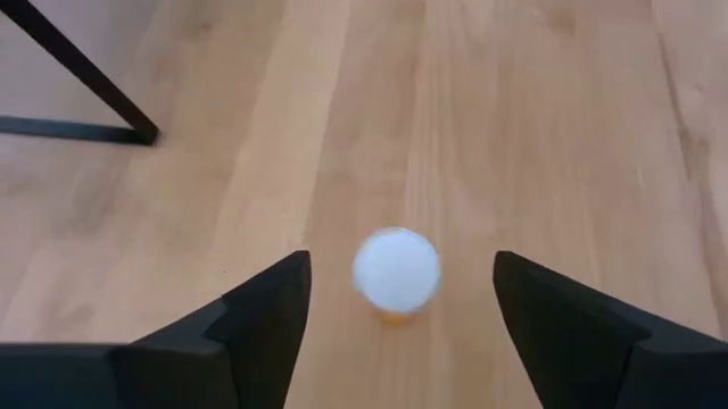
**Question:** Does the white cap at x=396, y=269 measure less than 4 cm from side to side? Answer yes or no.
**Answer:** yes

